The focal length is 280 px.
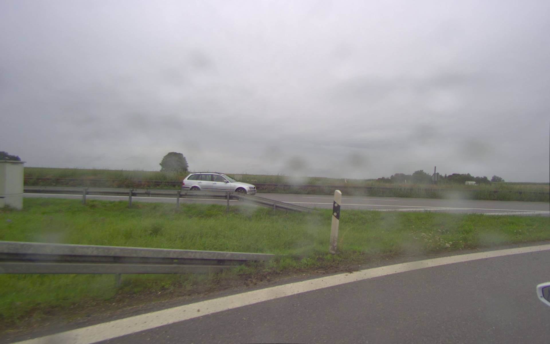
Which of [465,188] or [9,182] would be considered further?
[465,188]

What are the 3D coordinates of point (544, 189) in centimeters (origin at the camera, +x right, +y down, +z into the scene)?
(2040, 110, 2150)

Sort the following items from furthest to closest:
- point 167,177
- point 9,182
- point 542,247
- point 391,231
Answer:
point 167,177, point 9,182, point 391,231, point 542,247

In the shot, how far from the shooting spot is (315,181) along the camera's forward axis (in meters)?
24.2

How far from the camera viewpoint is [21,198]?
1088 centimetres

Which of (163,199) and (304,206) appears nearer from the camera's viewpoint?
(304,206)

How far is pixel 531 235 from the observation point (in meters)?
6.97

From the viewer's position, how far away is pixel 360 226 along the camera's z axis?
8.64 meters

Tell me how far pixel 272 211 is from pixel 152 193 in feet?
16.0

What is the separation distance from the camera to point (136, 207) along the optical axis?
35.7 feet

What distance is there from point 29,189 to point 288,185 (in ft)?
52.5

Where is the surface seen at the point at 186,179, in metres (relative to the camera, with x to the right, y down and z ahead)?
(-5.31, 0.28, 16.51)

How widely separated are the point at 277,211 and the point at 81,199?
8.13 meters

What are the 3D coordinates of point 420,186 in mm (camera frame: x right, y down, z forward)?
(11291, 931, 22275)

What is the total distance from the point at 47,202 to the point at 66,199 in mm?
809

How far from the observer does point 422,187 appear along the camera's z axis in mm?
22264

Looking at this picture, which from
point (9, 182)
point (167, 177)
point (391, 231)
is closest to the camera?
point (391, 231)

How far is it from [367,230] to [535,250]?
10.8 feet

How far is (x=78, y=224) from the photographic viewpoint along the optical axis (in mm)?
6901

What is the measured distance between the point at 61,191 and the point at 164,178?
18.3ft

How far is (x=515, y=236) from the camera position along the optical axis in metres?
6.71

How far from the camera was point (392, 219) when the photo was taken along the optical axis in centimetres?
967

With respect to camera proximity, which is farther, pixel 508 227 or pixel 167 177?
pixel 167 177
